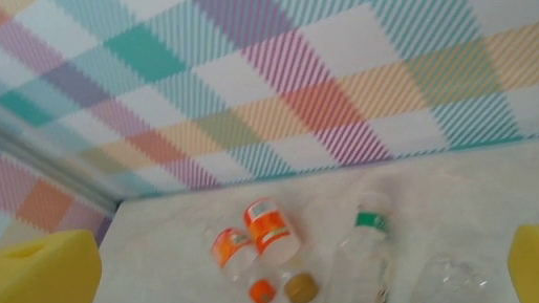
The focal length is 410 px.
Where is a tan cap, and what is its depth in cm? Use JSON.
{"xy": [302, 288], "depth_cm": 50.0}
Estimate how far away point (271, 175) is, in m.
0.730
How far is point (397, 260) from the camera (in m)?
0.495
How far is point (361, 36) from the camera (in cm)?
45.3
